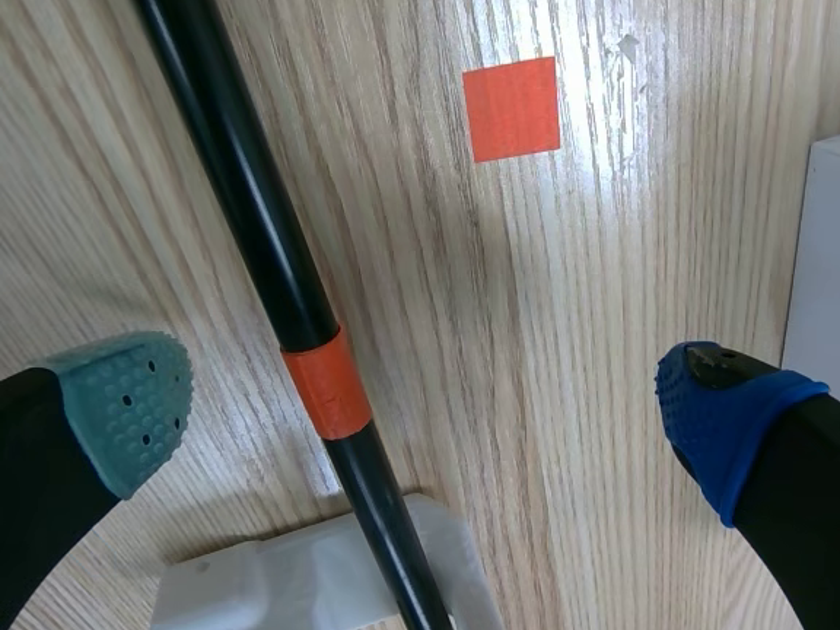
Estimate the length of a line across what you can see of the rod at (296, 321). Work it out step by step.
True size ~ 1.1 cm
Opposite edges: (274, 331), (331, 308)
Apparent size = sqrt((331 - 274)**2 + (331 - 308)**2) = 61 px
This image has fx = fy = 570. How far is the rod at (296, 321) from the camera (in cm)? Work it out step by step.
Depth = focal length * true size / apparent size = 570 * 1.1 / 61 = 10.3 cm
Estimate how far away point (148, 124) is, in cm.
10.5
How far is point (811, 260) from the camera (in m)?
0.154
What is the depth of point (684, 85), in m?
0.128
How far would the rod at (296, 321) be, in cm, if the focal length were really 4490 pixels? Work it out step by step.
Depth = focal length * true size / apparent size = 4490 * 1.1 / 61 = 81.0 cm
